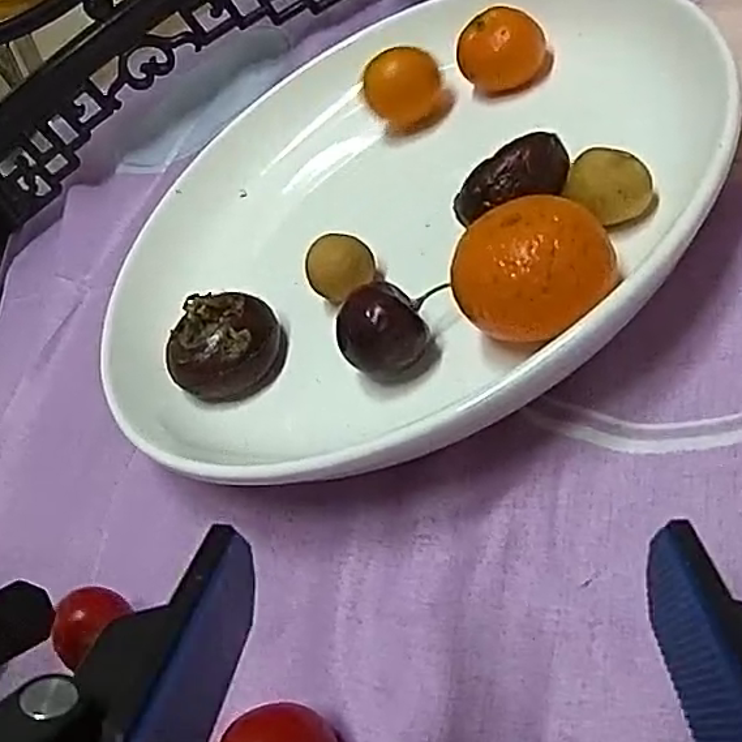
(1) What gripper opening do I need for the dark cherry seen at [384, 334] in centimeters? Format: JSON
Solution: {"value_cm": 2.9}
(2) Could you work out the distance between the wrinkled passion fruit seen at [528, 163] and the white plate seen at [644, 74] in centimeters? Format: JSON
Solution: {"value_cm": 8.2}
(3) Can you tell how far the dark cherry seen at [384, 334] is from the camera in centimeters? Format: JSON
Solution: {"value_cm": 23.6}
